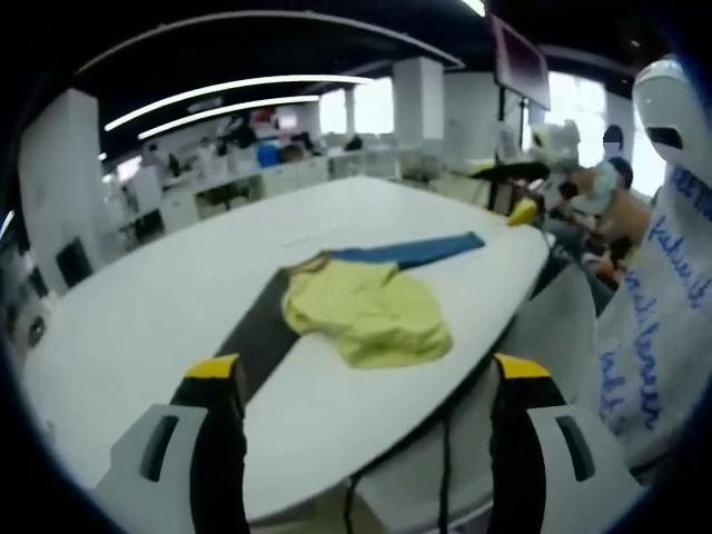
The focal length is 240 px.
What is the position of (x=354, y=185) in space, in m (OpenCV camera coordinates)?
(-0.061, -0.417, 1.262)

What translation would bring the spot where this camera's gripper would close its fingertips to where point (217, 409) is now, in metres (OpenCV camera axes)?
(-0.049, 0.001, -0.066)

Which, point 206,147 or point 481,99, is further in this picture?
point 206,147

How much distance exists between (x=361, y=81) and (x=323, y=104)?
1131mm

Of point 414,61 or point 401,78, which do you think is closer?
point 414,61

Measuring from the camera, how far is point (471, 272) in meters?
0.54

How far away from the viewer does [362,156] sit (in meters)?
2.65

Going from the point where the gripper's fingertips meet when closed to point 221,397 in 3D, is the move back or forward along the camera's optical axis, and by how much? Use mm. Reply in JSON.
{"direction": "back", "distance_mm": 61}

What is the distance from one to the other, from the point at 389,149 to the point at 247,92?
13.472 feet

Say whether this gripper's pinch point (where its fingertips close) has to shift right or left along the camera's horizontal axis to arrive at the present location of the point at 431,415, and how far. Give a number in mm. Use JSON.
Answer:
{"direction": "right", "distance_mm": 91}

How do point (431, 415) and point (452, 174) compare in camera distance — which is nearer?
point (431, 415)

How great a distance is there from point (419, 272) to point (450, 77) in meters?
5.37

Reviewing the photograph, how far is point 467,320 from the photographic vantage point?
0.40 meters

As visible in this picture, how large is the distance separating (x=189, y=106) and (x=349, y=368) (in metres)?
6.32

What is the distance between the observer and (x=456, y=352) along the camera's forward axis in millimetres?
349

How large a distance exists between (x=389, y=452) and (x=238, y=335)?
0.33 metres

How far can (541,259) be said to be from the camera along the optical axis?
56.4 centimetres

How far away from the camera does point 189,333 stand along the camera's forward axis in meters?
0.38

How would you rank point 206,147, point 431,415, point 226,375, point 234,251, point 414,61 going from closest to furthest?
point 226,375
point 431,415
point 234,251
point 414,61
point 206,147

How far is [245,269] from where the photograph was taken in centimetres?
57.9

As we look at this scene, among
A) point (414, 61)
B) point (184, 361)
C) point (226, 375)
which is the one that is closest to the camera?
point (226, 375)

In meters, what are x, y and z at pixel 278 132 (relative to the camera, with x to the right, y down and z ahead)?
(-1.970, -2.902, 4.565)

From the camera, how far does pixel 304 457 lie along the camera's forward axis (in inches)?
8.28

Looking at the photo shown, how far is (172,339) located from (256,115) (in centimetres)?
572.5

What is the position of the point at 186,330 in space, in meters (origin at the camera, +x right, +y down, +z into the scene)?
(-0.381, 0.149, 0.382)

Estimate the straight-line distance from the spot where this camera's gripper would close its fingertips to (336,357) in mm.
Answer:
255

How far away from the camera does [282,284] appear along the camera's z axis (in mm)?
510
